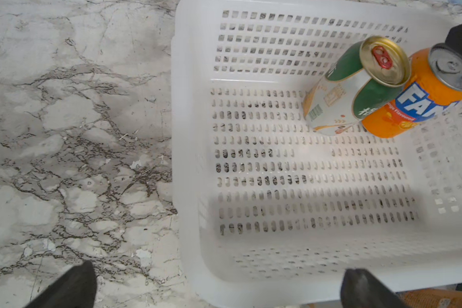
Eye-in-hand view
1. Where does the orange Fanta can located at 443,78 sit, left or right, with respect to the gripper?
That's right.
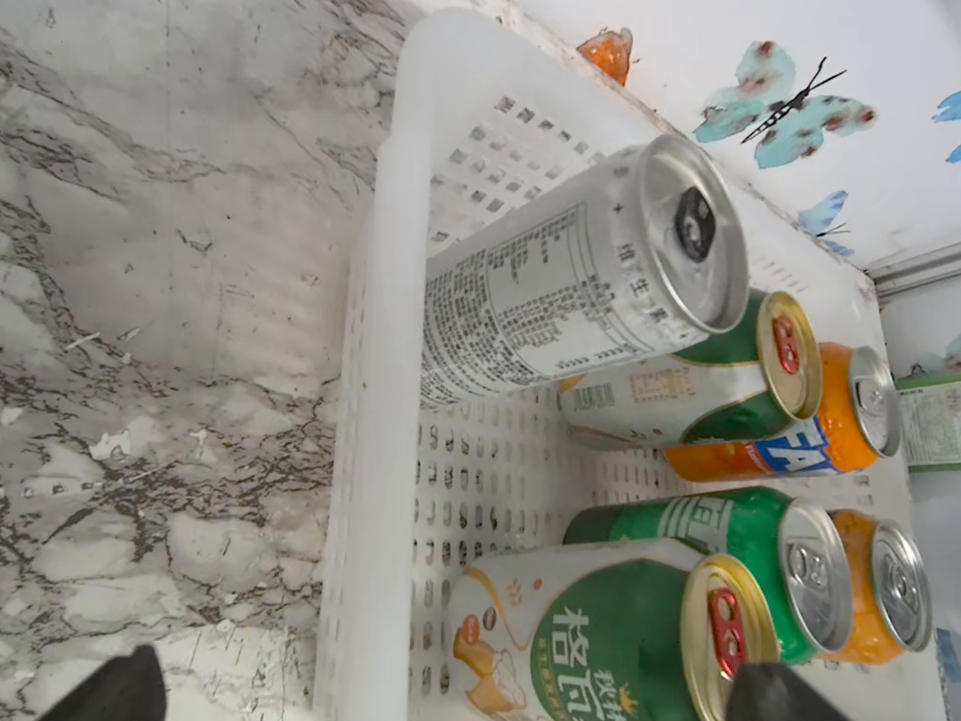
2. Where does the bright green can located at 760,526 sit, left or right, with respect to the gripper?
That's right.
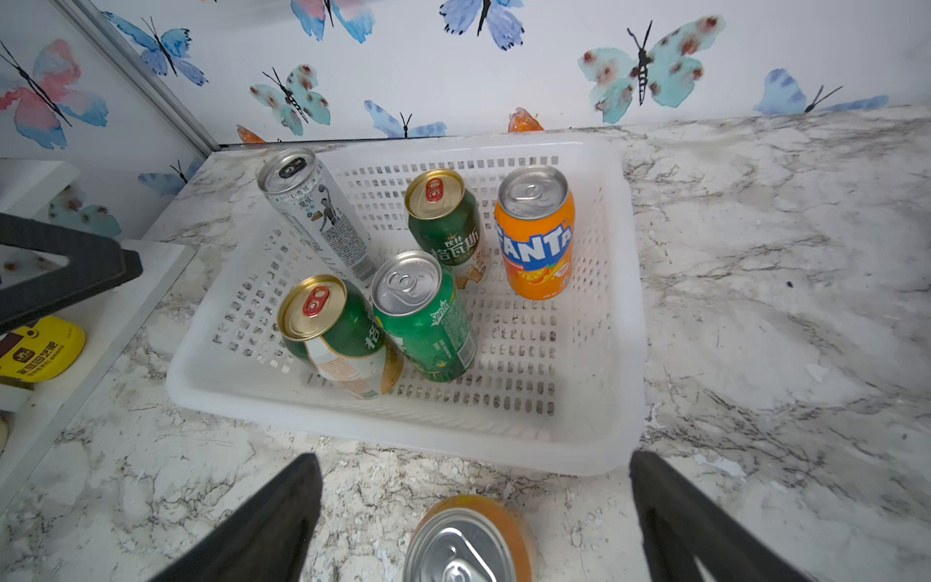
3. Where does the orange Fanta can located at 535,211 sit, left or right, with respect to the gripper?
That's right.
